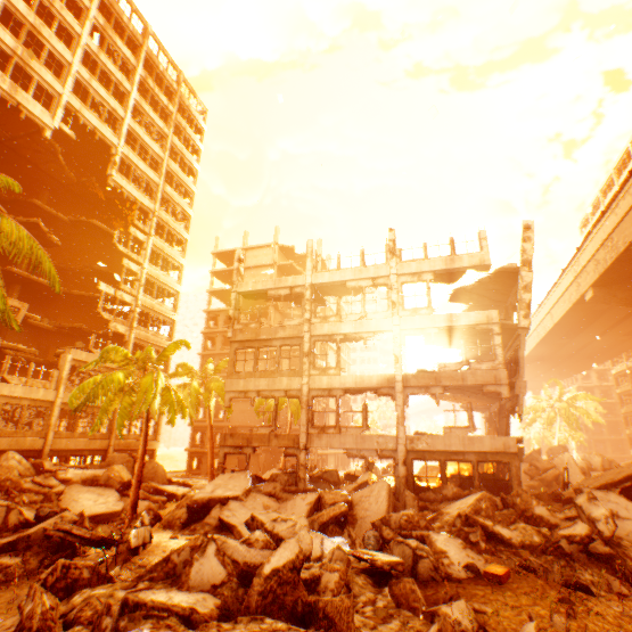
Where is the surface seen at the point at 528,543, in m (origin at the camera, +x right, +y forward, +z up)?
(5.59, 9.31, -5.98)

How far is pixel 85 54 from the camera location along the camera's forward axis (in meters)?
30.4

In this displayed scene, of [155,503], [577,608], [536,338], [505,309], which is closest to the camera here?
[577,608]

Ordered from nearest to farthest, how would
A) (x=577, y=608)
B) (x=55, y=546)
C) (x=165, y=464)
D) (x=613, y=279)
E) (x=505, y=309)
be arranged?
(x=577, y=608) → (x=55, y=546) → (x=505, y=309) → (x=613, y=279) → (x=165, y=464)

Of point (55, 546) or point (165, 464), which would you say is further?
point (165, 464)

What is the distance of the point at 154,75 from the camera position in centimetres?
3673

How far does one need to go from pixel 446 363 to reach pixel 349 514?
27.4ft

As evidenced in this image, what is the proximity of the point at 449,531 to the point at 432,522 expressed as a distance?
289cm

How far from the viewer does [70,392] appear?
1001 inches

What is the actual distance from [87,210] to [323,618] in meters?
39.6

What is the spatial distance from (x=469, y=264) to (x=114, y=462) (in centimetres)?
2424

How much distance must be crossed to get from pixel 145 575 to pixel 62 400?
2276 centimetres

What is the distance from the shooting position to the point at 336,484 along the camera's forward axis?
22.3 metres

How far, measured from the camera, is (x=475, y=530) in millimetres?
9236

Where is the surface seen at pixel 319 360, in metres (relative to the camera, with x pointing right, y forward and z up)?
(0.52, 51.07, -6.29)

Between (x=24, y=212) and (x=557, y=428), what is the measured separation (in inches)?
2394

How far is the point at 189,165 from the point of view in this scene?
41.0 m

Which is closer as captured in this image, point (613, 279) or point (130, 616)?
point (130, 616)

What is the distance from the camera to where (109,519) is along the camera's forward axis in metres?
17.9

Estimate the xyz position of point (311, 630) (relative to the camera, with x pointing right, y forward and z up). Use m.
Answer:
(-0.06, 5.16, -4.53)

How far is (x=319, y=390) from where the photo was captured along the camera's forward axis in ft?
64.2

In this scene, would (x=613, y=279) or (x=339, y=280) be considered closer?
(x=339, y=280)

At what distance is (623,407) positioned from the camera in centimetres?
5393
